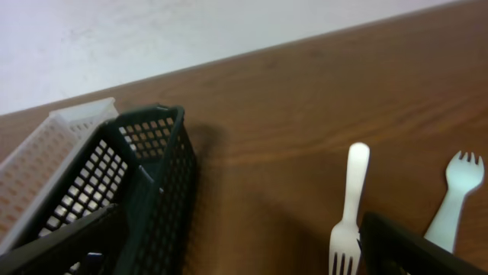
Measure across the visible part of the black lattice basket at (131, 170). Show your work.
Physical size ≈ 14.3 cm
Edge pixels: (67, 168), (191, 204)
Size in pixels = sqrt((191 - 67)^2 + (204 - 168)^2) = 129 px
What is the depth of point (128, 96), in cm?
59.2
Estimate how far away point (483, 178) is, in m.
0.230
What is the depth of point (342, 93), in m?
0.383
